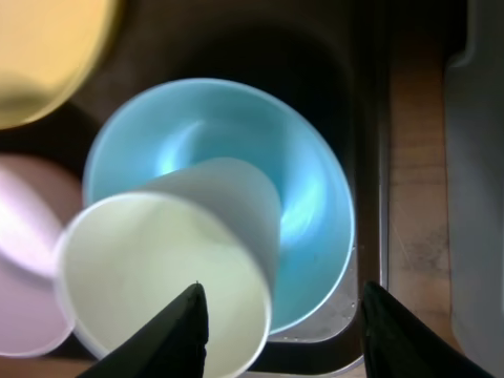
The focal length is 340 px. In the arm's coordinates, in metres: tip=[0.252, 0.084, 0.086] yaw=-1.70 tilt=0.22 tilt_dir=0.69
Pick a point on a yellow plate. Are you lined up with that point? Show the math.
Yellow plate: pixel (24, 45)
Where the gripper would land: (282, 289)
Error right in the image ≈ -0.155 m
Error up in the image ≈ 0.083 m
Image right, in the arm's axes = (cos(yaw), sin(yaw)) = (cos(-1.70), sin(-1.70)) = (-0.129, -0.992)
Image up, in the arm's axes = (-sin(yaw), cos(yaw)) = (0.992, -0.129)
Move = error right * image right + error up * image up = -0.155 * (-0.129, -0.992) + 0.083 * (0.992, -0.129) = (0.102, 0.143) m
New position = tip + move = (0.252, 0.084) + (0.102, 0.143) = (0.354, 0.227) m
Distance to move = sqrt(0.102^2 + 0.143^2) = 0.176 m
Lined up (within 0.02 m)? 0.176 >= 0.02, so no
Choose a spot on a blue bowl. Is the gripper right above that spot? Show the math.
Blue bowl: pixel (197, 120)
Where the gripper would land: (282, 289)
Error right in the image ≈ -0.054 m
Error up in the image ≈ 0.044 m
Image right, in the arm's axes = (cos(yaw), sin(yaw)) = (cos(-1.70), sin(-1.70)) = (-0.129, -0.992)
Image up, in the arm's axes = (-sin(yaw), cos(yaw)) = (0.992, -0.129)
Move = error right * image right + error up * image up = -0.054 * (-0.129, -0.992) + 0.044 * (0.992, -0.129) = (0.051, 0.048) m
New position = tip + move = (0.252, 0.084) + (0.051, 0.048) = (0.303, 0.132) m
Distance to move = sqrt(0.051^2 + 0.048^2) = 0.070 m
Lined up (within 0.02 m)? 0.070 >= 0.02, so no
